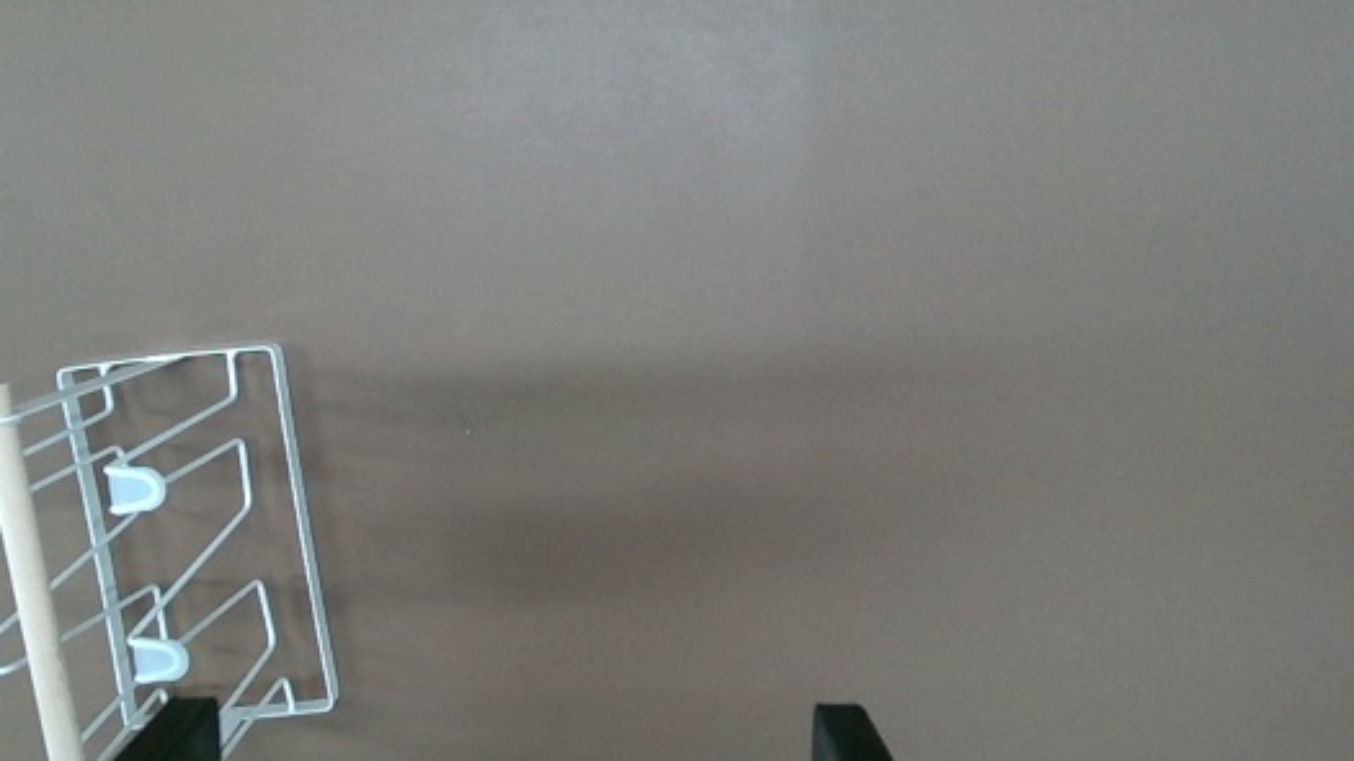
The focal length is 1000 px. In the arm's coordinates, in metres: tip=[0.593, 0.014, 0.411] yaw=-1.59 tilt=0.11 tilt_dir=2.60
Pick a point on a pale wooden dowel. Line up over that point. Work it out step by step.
Pale wooden dowel: pixel (1, 439)
Going straight down, the gripper lands at: (605, 321)
Error right in the picture ≈ -0.249 m
Error up in the picture ≈ -0.019 m
Picture right, in the arm's axes = (cos(yaw), sin(yaw)) = (cos(-1.59), sin(-1.59)) = (-0.019, -1.000)
Picture up, in the arm's axes = (-sin(yaw), cos(yaw)) = (1.000, -0.019)
Move = error right × picture right + error up × picture up = -0.249 × (-0.019, -1.000) + (-0.019) × (1.000, -0.019) = (-0.014, 0.249) m
New position = tip + move = (0.593, 0.014) + (-0.014, 0.249) = (0.579, 0.263) m
Distance to move = √((-0.014)² + 0.249²) = 0.249 m
Lined up to begin with (within 0.02 m)? 0.249 ≥ 0.02, so no
